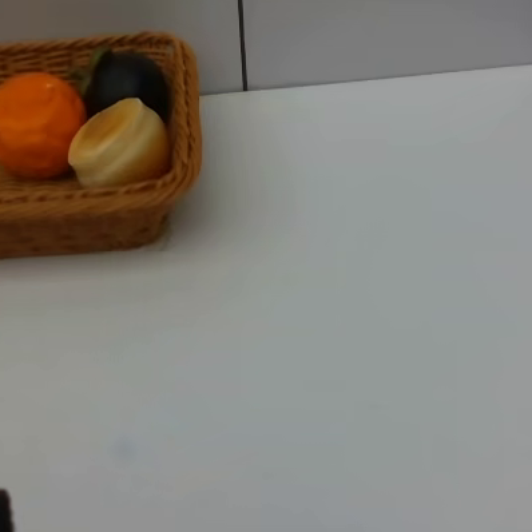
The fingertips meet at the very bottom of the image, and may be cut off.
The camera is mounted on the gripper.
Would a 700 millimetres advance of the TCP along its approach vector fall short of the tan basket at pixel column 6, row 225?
no

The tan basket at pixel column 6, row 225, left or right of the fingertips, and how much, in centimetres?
left by 15.8 centimetres

